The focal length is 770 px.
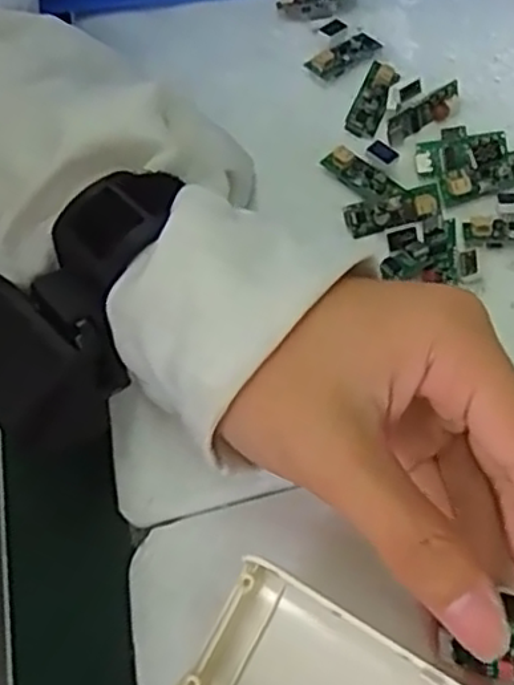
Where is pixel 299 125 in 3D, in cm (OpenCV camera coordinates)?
(1.9, -9.5, 32.5)

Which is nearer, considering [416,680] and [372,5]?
[416,680]

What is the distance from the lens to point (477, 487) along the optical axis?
0.767ft

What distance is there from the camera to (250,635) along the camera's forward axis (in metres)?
0.227

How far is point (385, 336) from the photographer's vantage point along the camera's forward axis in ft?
0.697

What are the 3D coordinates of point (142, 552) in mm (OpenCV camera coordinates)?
(-36, 69, 281)

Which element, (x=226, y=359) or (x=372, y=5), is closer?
(x=226, y=359)

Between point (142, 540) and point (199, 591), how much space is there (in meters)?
0.029

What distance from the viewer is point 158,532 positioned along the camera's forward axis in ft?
0.927

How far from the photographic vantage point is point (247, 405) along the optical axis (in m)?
0.217

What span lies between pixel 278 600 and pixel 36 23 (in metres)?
0.232

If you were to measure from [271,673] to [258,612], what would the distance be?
1.6 centimetres

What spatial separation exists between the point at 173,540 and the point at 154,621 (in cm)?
2.5

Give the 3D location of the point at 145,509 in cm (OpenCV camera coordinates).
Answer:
(-3.6, 5.5, 28.5)

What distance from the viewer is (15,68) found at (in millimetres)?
296

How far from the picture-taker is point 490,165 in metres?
0.296

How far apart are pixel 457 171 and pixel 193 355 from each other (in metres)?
0.145

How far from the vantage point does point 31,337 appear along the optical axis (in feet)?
0.857

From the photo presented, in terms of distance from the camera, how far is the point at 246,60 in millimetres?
344

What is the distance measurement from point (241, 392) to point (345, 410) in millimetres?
29
